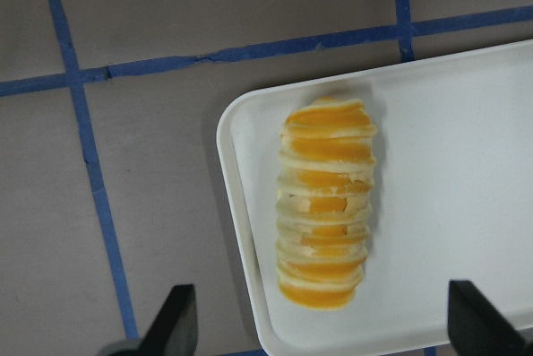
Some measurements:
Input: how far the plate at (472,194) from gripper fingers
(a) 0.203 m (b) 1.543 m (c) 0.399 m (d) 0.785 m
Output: (a) 0.203 m
